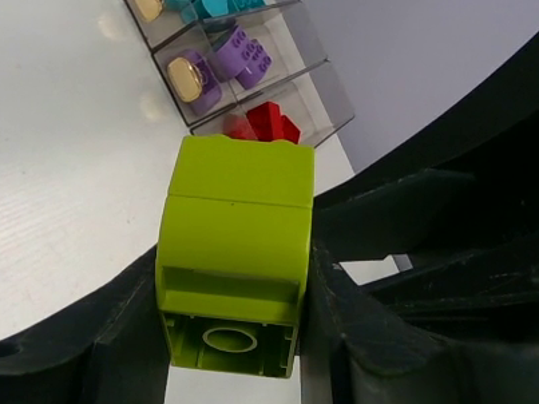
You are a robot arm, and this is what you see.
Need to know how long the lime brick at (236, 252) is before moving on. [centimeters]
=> 5.7 centimeters.
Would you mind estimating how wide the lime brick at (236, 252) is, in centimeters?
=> 3.1 centimeters.
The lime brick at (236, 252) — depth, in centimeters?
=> 10.7 centimeters.
